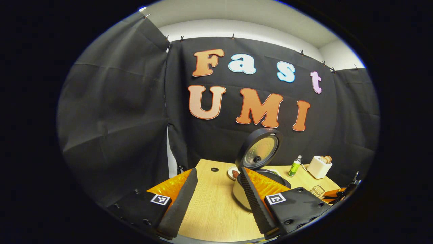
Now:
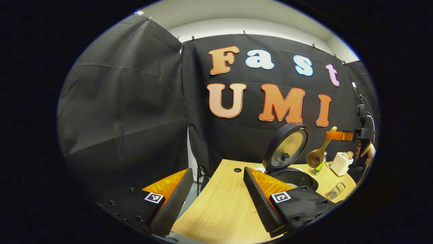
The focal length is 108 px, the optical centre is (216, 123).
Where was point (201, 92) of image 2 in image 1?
[182, 92]
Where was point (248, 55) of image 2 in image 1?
[232, 59]
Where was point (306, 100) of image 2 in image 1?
[283, 106]
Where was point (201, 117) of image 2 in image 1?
[181, 117]
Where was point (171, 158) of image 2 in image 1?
[151, 157]
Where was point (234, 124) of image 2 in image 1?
[212, 126]
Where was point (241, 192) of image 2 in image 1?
[218, 191]
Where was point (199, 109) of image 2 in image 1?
[179, 109]
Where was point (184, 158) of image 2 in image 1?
[163, 157]
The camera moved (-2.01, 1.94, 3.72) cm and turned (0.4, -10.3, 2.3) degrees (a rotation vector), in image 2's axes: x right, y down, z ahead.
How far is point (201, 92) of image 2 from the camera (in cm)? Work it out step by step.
Match in image 1: (182, 92)
Lens distortion: too large to triangulate
Depth by eye ≈ 98.4 cm
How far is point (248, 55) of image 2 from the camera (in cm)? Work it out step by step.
Match in image 1: (232, 59)
Lens distortion: too large to triangulate
Depth by eye ≈ 73.9 cm
